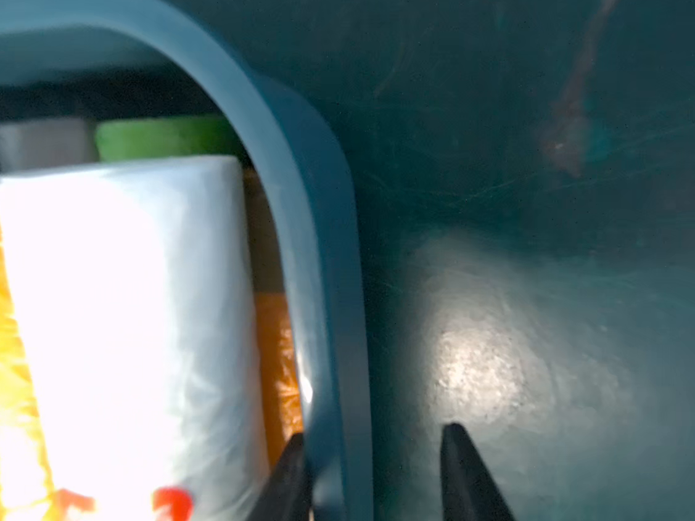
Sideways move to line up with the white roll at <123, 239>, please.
left by 48 millimeters
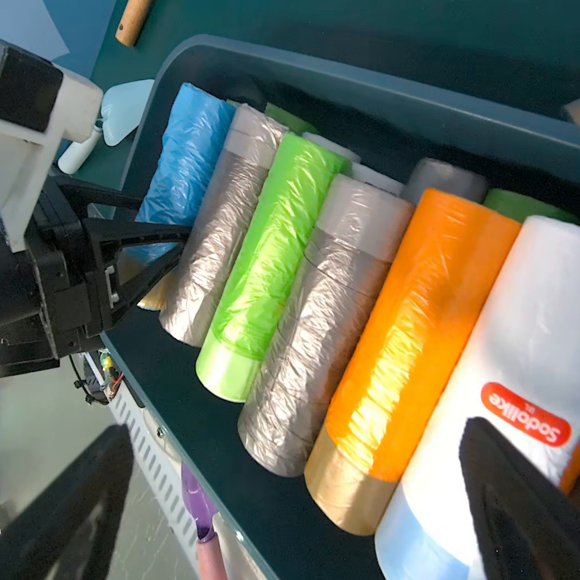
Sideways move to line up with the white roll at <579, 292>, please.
right by 96 millimeters
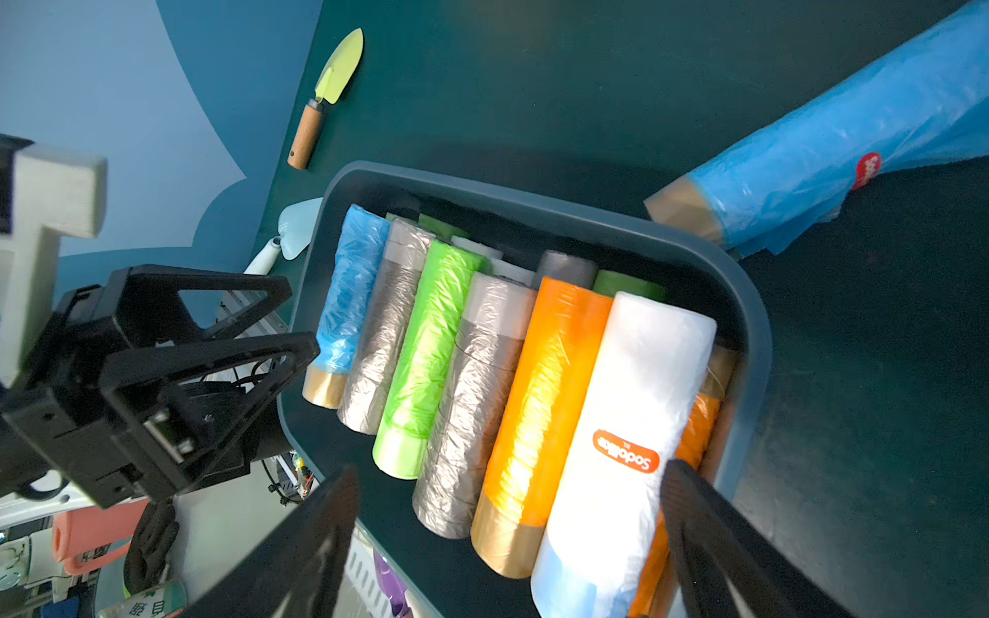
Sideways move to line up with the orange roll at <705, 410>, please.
right by 99 millimeters
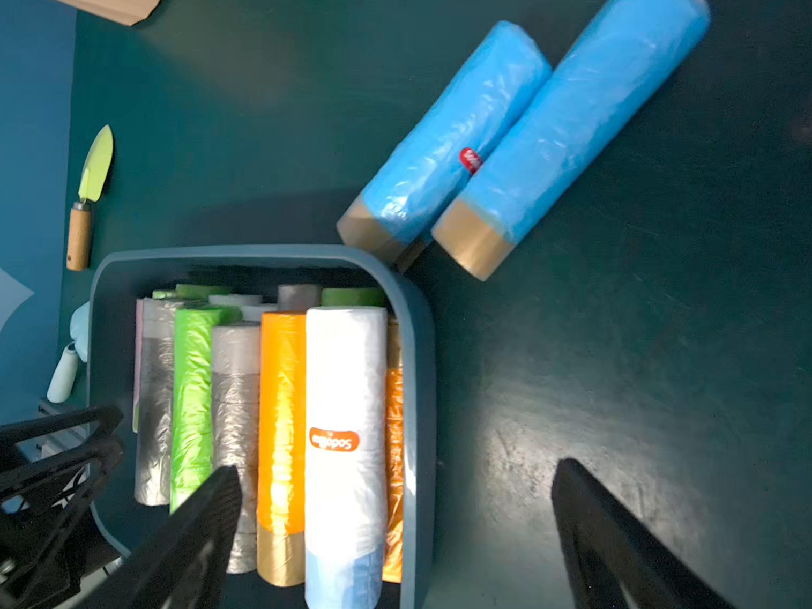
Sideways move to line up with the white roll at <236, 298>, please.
left by 125 millimeters
